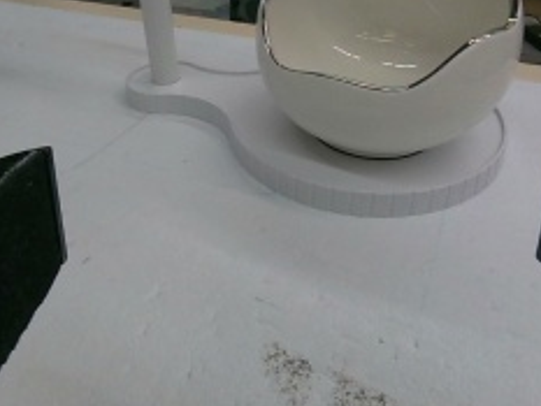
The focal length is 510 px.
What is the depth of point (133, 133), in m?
0.332
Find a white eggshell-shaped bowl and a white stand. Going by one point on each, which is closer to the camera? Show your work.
White eggshell-shaped bowl: pixel (391, 17), depth: about 30.9 cm
White stand: pixel (412, 186), depth: about 25.6 cm
Compare the depths: 25.6 < 30.9
Closer to the camera: white stand
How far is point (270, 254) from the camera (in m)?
0.238
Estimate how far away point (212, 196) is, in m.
0.276
